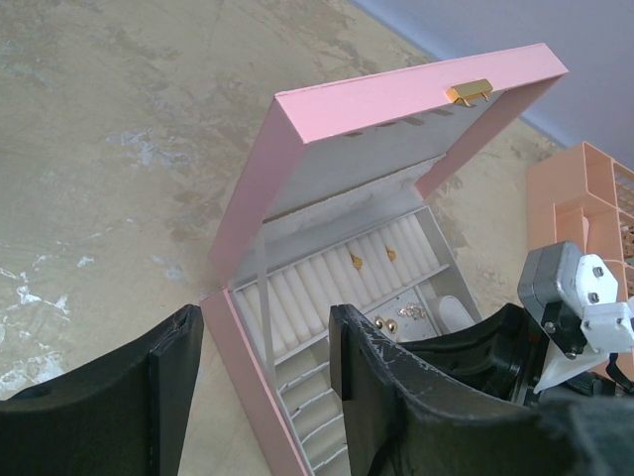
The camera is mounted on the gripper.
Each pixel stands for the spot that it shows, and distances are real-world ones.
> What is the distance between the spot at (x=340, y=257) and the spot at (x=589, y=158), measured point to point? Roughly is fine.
distance from the spot at (x=340, y=257) to the spot at (x=589, y=158) is roughly 45 centimetres
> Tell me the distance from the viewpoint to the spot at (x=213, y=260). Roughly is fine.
The camera's distance to the spot at (x=213, y=260) comes out to 32 centimetres.
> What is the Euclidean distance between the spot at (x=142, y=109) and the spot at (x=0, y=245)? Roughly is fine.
The distance separating the spot at (x=142, y=109) and the spot at (x=0, y=245) is roughly 17 centimetres.
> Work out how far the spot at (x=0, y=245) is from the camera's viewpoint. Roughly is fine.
The image puts the spot at (x=0, y=245) at a depth of 32 centimetres.
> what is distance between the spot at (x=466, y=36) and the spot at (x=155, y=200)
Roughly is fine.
A straight line from the spot at (x=466, y=36) to the spot at (x=155, y=200) would be 51 centimetres long.
